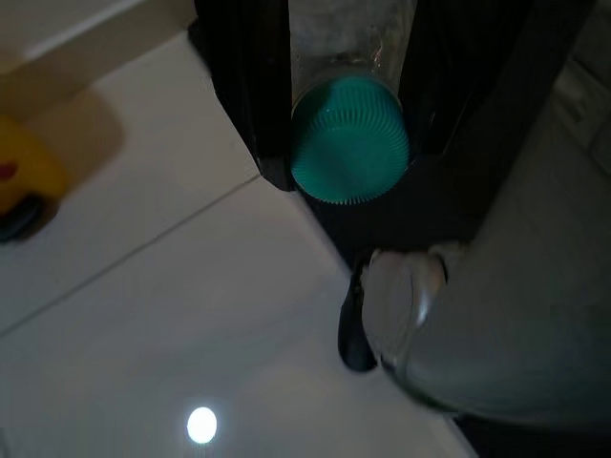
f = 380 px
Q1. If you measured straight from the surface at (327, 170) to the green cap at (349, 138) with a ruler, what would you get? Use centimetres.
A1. 1.0 cm.

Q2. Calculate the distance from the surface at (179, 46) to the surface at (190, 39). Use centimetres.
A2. 2.3 cm.

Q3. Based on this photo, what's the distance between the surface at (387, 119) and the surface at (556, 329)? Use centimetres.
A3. 8.2 cm.

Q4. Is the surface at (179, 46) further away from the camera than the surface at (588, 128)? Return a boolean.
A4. True

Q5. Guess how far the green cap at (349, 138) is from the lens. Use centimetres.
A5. 8.4 cm.

